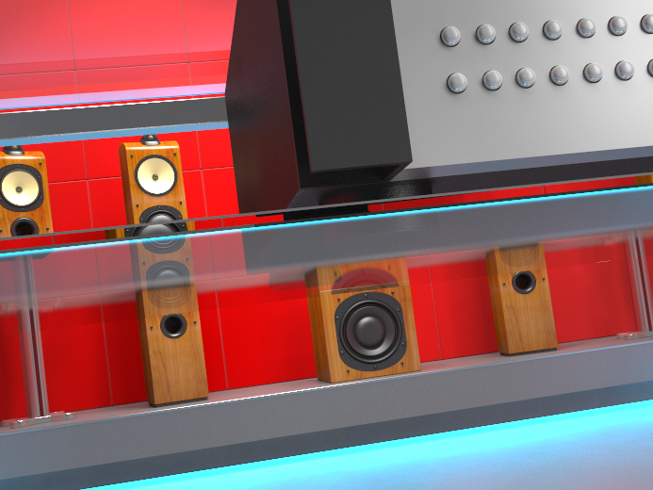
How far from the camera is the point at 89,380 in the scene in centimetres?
361

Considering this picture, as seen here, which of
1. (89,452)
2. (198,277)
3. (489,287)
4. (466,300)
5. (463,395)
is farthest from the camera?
(466,300)

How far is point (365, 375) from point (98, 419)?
3.26 feet

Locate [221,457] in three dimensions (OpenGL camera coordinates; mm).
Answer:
(-389, -791, -3090)

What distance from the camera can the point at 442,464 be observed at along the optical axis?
2.52 metres

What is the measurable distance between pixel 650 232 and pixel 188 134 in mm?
3429

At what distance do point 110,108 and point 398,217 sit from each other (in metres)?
0.55

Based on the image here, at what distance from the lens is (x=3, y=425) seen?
3166 mm

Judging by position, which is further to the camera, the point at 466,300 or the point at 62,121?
the point at 466,300

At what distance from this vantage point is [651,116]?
1.12 feet

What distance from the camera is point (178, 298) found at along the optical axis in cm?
57

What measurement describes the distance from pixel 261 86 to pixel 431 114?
13cm

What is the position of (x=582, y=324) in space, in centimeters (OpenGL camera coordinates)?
(124, -39, -401)

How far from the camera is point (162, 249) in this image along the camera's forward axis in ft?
0.99

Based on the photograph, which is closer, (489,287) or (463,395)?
(463,395)

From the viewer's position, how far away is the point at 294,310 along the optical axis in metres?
3.79

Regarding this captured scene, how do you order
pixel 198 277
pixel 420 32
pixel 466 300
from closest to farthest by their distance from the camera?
pixel 420 32 → pixel 198 277 → pixel 466 300

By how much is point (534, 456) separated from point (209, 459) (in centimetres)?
124

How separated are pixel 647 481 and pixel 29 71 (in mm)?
1717

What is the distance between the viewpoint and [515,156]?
328mm

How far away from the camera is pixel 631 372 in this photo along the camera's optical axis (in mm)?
3178

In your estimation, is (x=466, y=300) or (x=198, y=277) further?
(x=466, y=300)

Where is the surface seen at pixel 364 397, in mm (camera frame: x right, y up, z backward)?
(136, -551, -3002)
